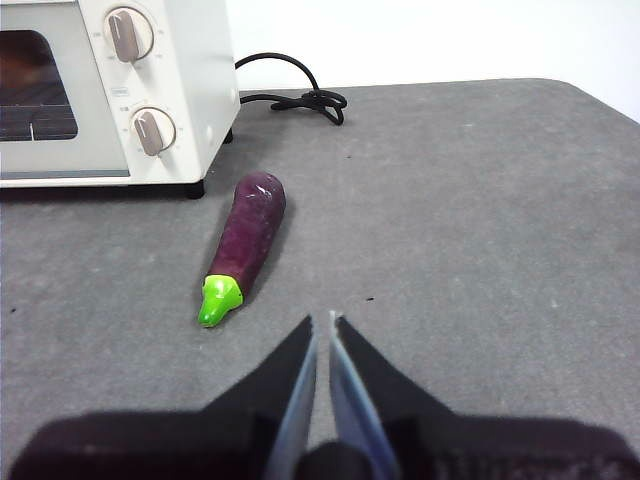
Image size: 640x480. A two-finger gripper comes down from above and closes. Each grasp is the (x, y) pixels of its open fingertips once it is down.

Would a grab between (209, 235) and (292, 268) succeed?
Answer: Yes

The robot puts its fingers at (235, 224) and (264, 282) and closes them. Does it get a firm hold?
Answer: No

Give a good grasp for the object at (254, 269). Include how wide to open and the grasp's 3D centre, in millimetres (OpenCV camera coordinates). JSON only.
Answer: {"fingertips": [[213, 246], [292, 235]], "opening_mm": 62, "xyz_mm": [-59, 2, 360]}

